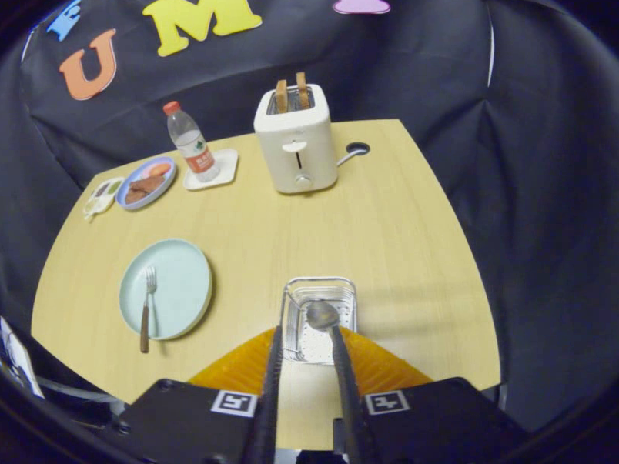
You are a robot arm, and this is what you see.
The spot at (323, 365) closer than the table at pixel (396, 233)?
yes
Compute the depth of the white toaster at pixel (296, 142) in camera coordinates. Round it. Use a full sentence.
The picture puts the white toaster at pixel (296, 142) at a depth of 14 in.
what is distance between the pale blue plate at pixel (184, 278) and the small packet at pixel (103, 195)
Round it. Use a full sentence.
From the pale blue plate at pixel (184, 278) to the small packet at pixel (103, 195) it is 20 in.
